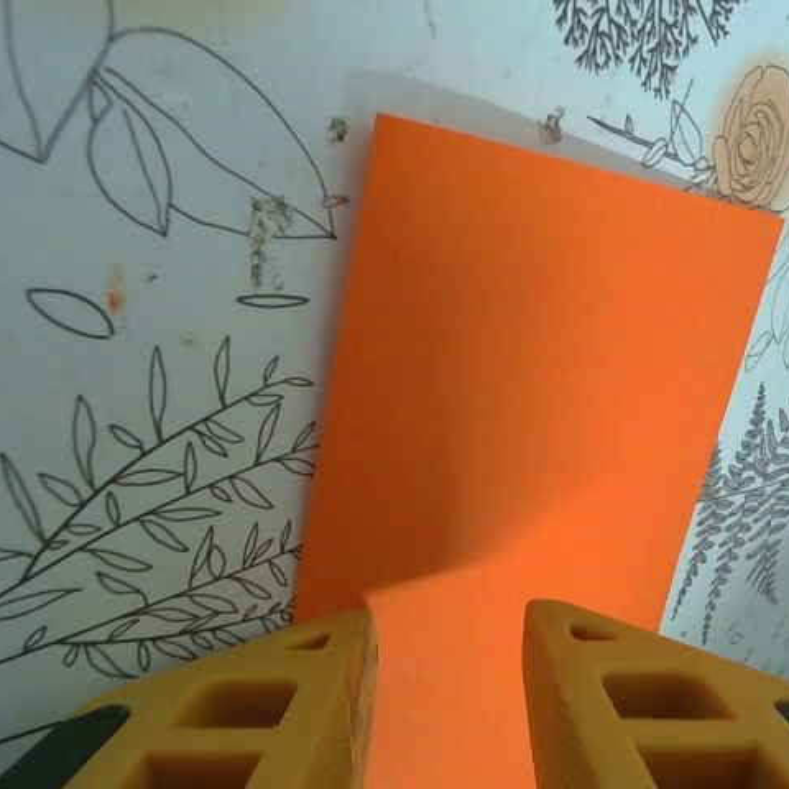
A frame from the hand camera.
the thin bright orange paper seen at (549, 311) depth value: 9.3 cm.
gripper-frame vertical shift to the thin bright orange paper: Up: 4.3 cm.
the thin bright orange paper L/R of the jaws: Right.
